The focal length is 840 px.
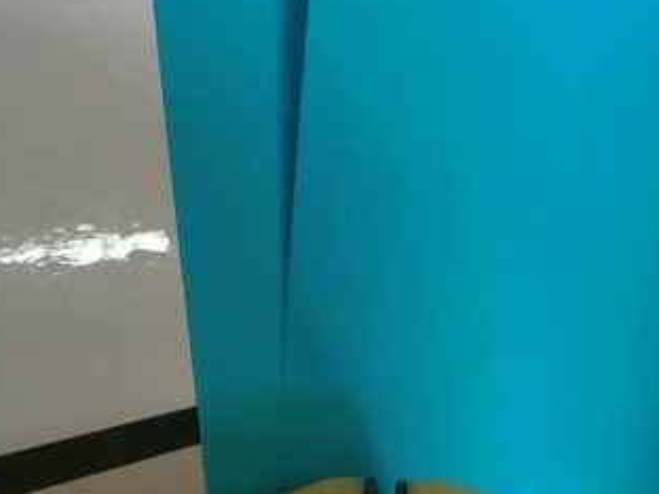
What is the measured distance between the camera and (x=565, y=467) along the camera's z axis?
10.8 cm

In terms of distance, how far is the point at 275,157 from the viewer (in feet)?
0.28

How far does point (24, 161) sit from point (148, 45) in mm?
16

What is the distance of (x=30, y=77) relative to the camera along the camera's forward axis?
0.07m

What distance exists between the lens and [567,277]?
4.09 inches

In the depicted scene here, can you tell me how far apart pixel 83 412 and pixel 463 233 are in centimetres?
4.5

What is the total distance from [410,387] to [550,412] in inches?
0.86

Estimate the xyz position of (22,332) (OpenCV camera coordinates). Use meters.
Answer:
(-0.026, 0.007, 0.073)

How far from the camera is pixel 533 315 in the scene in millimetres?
102

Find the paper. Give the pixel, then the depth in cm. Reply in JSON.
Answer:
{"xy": [524, 165], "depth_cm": 9.8}

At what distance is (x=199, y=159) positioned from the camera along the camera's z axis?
3.21 inches

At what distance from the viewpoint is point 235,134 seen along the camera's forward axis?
0.08 meters

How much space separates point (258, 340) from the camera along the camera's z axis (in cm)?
8.7

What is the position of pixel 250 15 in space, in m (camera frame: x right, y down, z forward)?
(-0.008, -0.023, 0.083)
